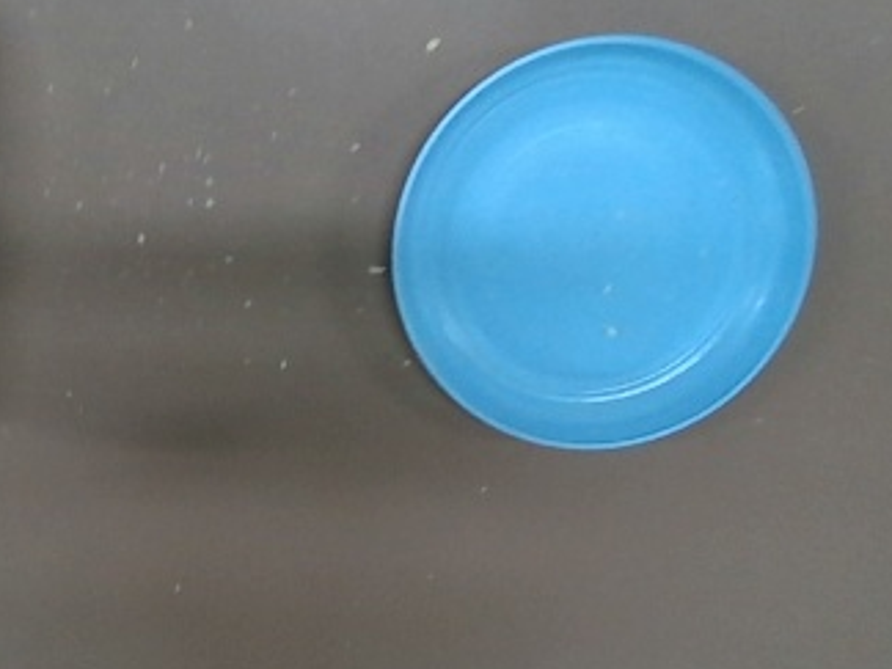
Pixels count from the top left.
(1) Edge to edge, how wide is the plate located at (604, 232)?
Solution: 7.8 inches
